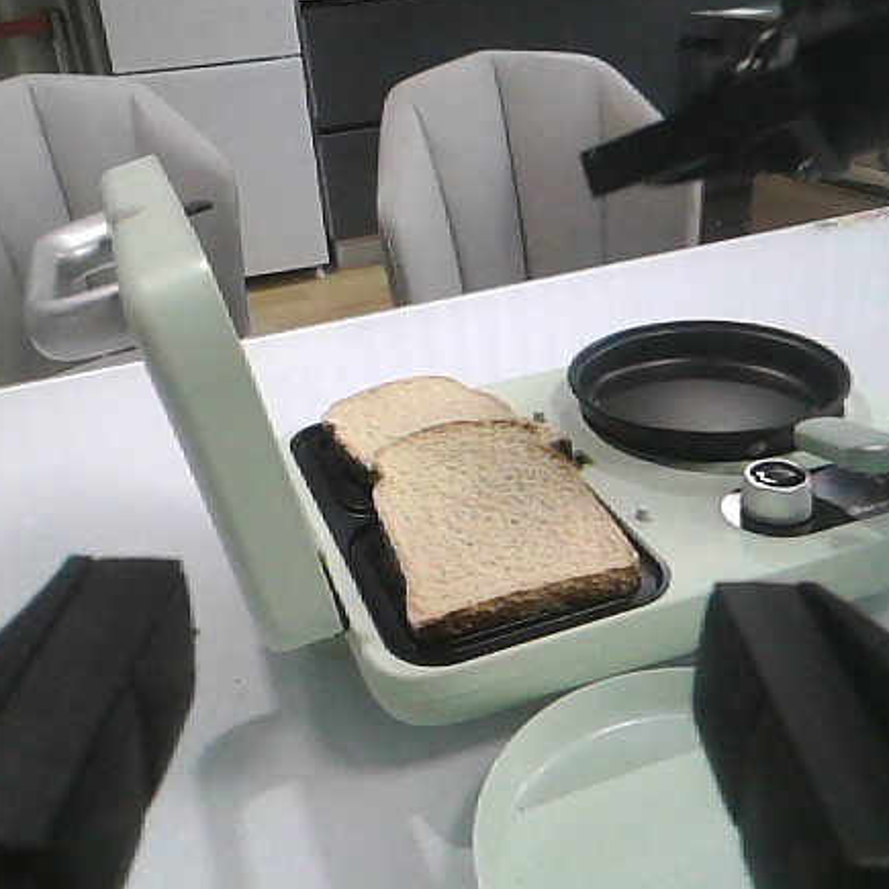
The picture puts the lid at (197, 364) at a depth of 0.327 m.
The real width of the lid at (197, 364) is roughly 0.030 m.
